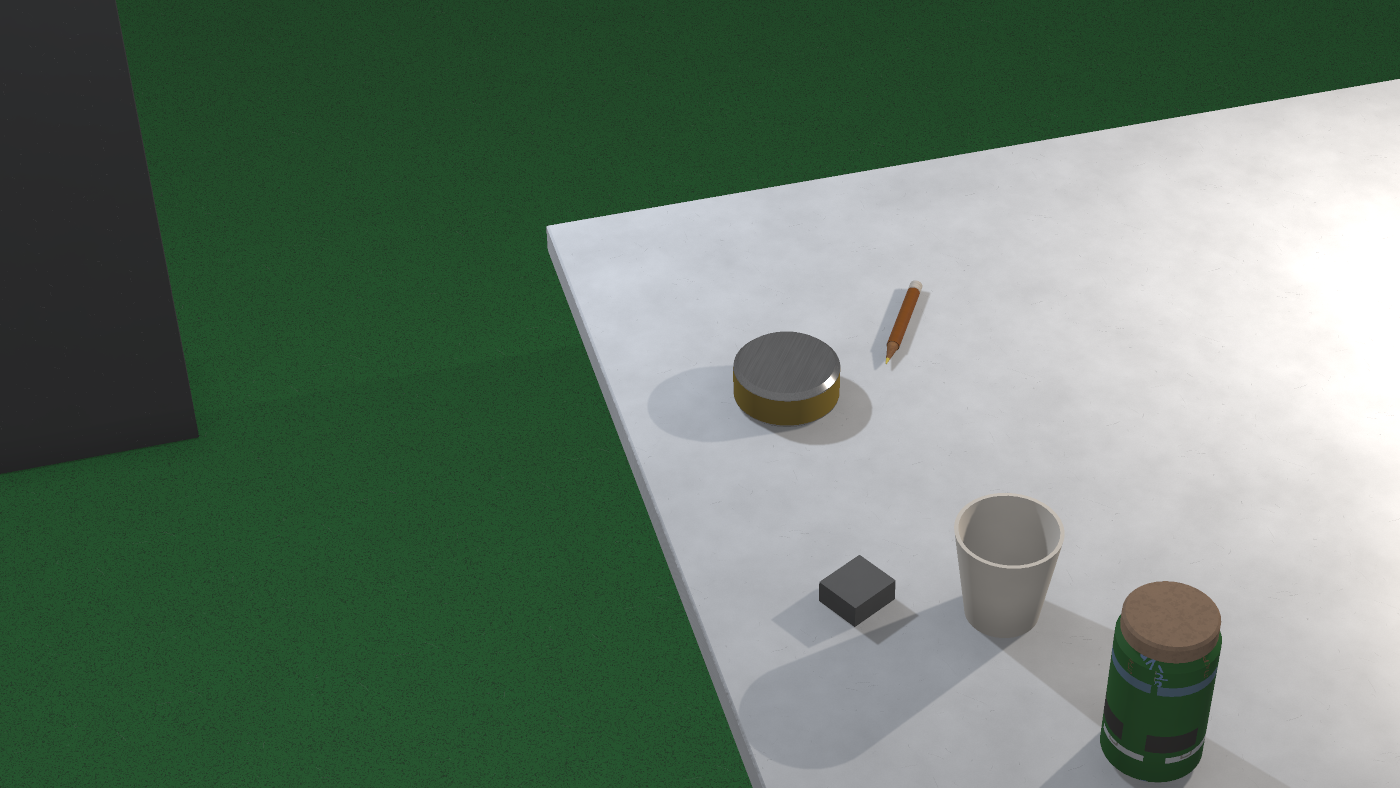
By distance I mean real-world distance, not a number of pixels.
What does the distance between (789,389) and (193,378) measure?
1.385 m

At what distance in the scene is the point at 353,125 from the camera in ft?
11.605

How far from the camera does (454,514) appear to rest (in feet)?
9.541

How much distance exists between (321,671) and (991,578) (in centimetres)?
119.6

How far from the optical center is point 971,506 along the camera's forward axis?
1748 mm

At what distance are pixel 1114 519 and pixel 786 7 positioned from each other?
204.4cm

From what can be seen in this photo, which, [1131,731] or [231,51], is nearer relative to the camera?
[1131,731]

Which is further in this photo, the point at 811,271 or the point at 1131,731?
the point at 811,271

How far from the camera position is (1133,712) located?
1.614 m

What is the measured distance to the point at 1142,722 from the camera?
5.297 ft

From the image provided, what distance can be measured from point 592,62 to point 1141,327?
1.767 meters

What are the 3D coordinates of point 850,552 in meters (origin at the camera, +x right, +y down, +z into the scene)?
(0.112, 0.118, 1.829)

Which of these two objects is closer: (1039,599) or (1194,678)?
(1194,678)

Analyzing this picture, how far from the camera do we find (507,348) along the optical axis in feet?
10.316

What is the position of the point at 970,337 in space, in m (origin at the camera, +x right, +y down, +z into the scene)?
(0.223, -0.047, 2.021)

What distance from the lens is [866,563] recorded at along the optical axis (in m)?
1.792

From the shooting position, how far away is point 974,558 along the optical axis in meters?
1.707
